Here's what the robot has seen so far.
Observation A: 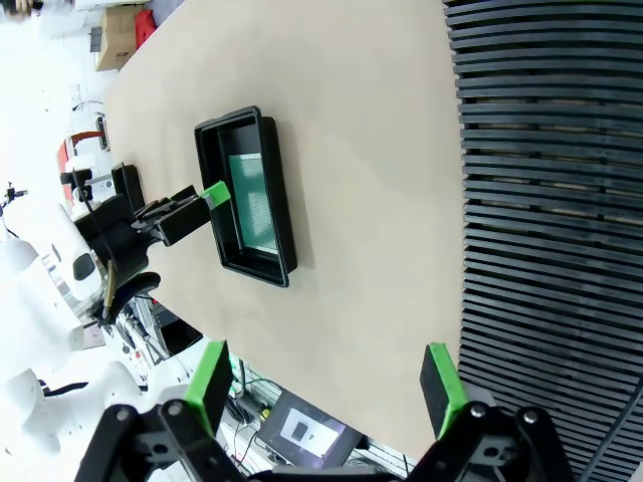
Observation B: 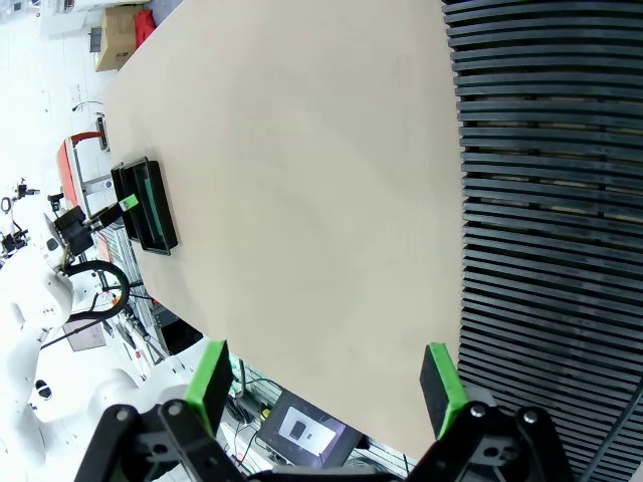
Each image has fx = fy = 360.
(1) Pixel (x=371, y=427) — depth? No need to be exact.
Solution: Its depth is about 0.4 m.
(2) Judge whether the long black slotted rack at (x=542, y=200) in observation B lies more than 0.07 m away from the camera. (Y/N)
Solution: Y.
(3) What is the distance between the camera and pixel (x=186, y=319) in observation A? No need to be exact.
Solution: Depth: 0.8 m.
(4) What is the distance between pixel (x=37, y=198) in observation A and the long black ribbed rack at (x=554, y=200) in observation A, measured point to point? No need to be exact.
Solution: approx 3.5 m
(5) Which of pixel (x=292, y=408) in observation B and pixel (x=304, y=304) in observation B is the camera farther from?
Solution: Pixel (x=292, y=408) in observation B is the more distant one.
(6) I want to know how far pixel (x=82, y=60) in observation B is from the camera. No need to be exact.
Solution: Its depth is about 2.5 m.
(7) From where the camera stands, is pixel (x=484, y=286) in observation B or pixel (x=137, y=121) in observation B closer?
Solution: That would be pixel (x=484, y=286) in observation B.
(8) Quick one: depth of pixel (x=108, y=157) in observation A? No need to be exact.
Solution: Estimated at 2.9 m.
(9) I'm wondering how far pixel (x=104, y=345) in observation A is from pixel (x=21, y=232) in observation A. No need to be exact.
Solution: About 1.3 m, straight-line.
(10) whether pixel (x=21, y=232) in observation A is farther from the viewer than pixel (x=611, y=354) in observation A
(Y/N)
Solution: Y.
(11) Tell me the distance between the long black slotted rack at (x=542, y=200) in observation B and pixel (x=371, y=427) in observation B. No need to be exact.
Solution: Just about 0.3 m.
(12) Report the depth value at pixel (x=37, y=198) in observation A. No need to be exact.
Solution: It's about 2.4 m away.
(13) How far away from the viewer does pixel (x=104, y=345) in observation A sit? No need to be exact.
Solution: About 2.7 m.
